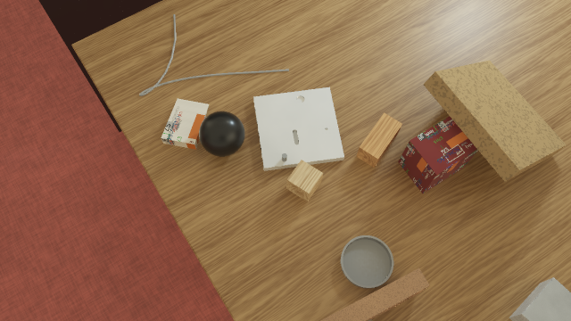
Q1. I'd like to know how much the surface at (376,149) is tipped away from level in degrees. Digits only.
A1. 0

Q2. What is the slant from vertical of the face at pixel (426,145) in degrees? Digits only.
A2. 90

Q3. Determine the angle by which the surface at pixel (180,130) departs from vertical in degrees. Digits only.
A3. 76

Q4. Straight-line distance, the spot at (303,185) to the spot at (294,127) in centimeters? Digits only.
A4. 10.6

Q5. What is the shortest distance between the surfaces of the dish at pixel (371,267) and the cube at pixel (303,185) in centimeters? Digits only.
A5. 8.3

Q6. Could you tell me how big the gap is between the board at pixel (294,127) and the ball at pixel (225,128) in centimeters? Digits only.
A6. 2.5

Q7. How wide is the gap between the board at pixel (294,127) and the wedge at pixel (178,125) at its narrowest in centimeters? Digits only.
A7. 6.9

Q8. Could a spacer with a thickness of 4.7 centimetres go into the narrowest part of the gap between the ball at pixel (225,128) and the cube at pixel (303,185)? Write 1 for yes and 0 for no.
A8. 1

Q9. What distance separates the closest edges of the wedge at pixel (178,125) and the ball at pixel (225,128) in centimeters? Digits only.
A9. 1.0

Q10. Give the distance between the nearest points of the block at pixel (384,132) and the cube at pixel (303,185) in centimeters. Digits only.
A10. 6.8

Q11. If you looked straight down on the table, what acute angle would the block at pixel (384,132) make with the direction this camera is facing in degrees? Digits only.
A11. 33

